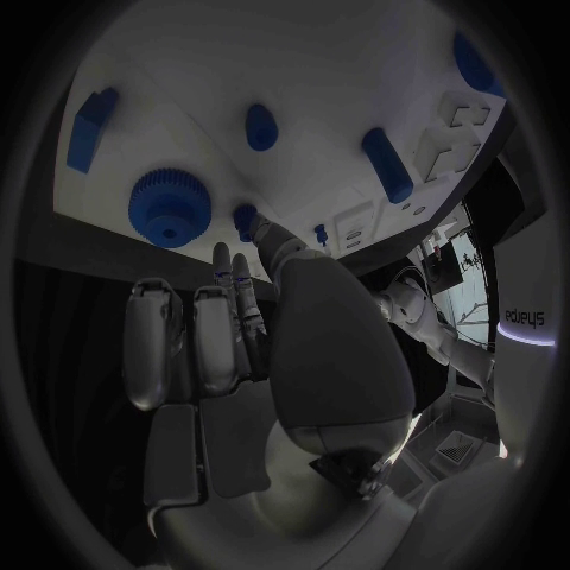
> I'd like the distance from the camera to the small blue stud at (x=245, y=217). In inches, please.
Depth: 4.9 inches.
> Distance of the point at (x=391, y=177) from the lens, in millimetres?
Estimated at 67 millimetres.
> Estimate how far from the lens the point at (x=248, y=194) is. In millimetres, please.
Roughly 118 millimetres from the viewpoint.
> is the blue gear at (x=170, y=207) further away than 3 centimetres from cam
yes
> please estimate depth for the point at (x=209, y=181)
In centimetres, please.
Its depth is about 9.4 centimetres.
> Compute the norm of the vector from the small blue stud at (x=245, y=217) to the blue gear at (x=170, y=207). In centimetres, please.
Estimated: 5.9 centimetres.
